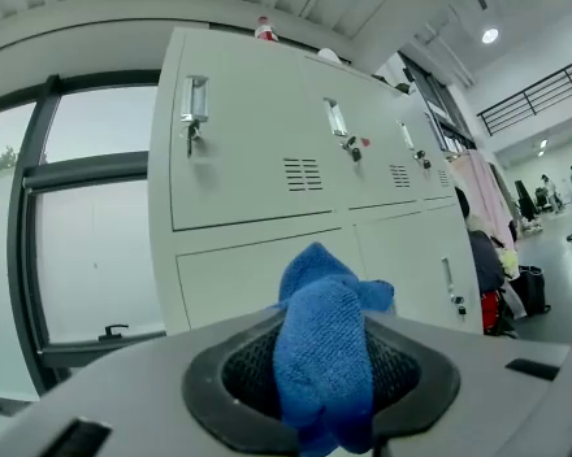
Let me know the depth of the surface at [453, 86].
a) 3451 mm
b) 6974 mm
a

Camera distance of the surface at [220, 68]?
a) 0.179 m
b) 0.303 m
b

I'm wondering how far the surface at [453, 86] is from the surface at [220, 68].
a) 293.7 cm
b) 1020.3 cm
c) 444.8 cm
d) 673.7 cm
d

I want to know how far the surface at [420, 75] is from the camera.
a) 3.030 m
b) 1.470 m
a

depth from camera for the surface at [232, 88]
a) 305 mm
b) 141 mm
a

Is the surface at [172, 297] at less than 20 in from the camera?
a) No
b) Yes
b

